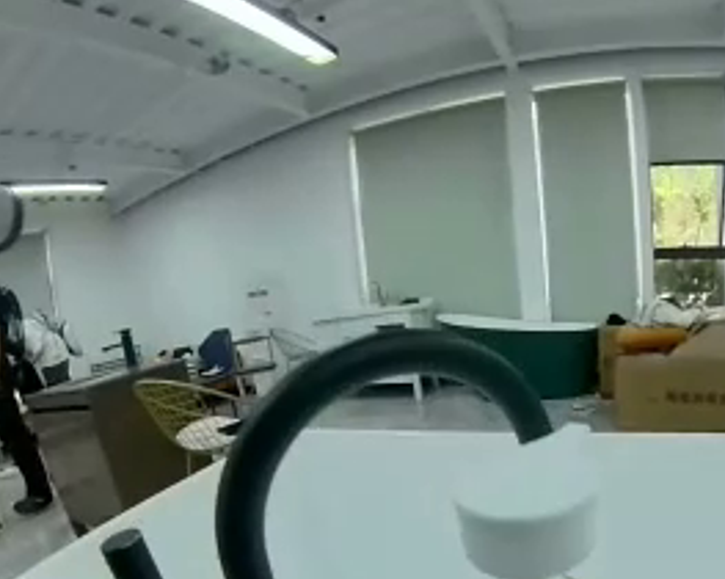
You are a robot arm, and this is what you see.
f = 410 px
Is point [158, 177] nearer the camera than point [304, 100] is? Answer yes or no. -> no
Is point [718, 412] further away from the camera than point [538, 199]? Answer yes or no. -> no
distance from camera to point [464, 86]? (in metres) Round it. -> 3.5
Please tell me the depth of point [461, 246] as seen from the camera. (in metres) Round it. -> 3.7
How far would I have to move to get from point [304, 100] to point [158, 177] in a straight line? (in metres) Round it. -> 2.4
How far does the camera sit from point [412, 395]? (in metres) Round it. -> 3.5
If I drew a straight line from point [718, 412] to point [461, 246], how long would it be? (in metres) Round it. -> 2.5
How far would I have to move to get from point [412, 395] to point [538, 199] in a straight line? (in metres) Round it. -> 2.0
